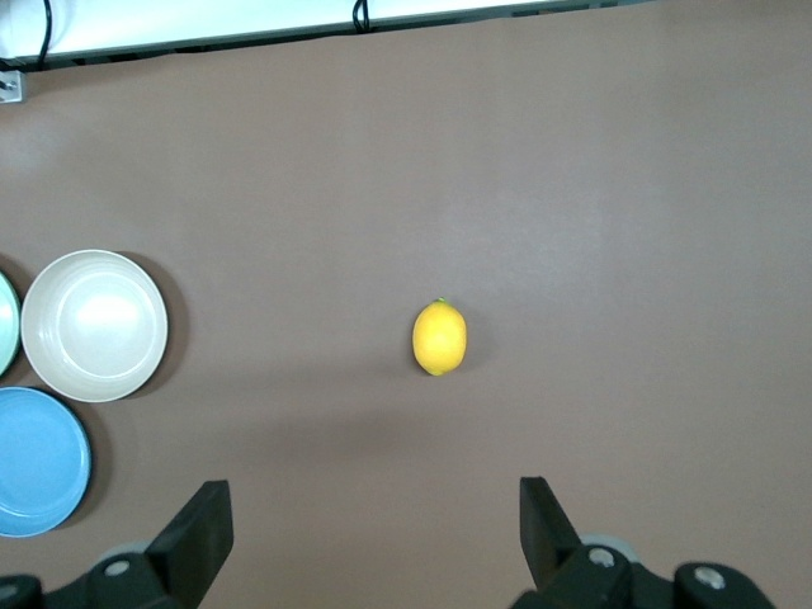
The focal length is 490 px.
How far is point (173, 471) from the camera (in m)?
0.652
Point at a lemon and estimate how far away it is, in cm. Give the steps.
Position in the image: (440, 335)
Edges: (439, 298), (439, 374)
Size in the image = 374 − 298 = 76 px
True size ≈ 9.0 cm
Distance from the camera = focal length × true size / size in the image = 490 × 9.0 / 76 = 58.0 cm
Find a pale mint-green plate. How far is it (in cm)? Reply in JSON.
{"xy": [9, 305], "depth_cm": 64.0}
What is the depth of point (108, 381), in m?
0.638
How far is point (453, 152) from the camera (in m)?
0.622
